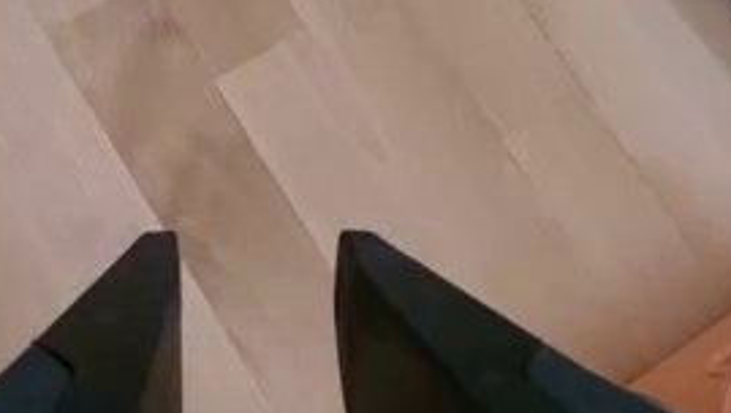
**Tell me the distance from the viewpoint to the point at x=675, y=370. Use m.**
0.351 metres.

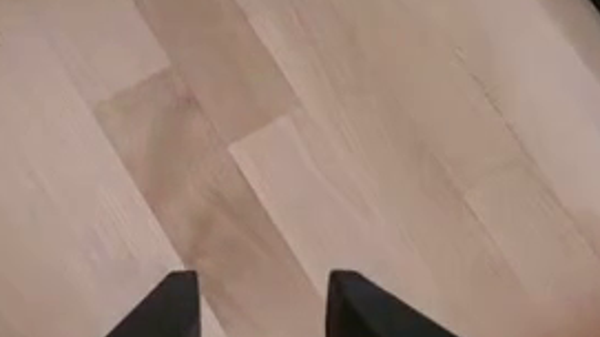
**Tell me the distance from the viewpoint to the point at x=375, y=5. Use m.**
0.395 metres.

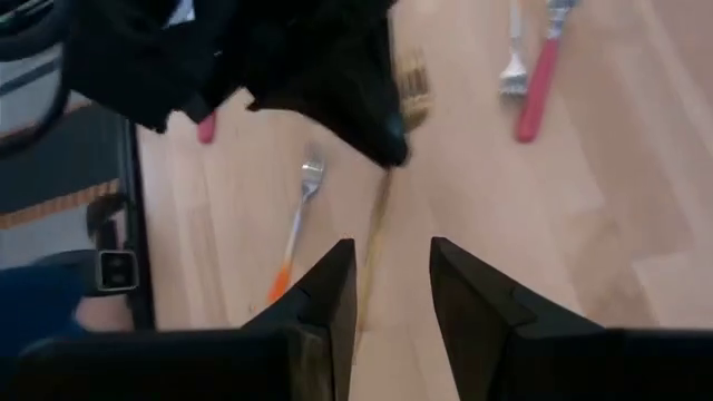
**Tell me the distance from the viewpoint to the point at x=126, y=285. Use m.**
0.388 metres.

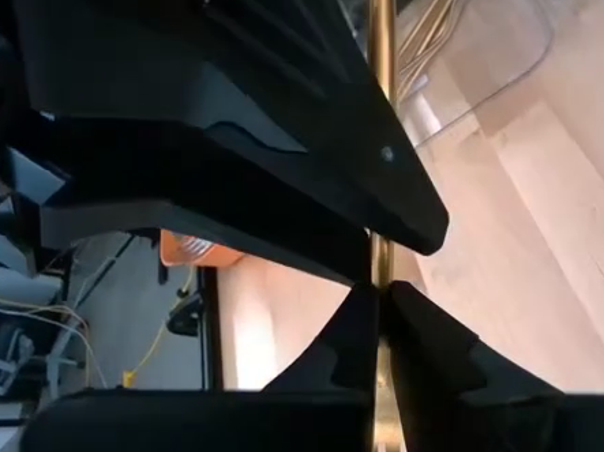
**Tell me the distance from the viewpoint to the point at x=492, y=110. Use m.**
0.324 metres.

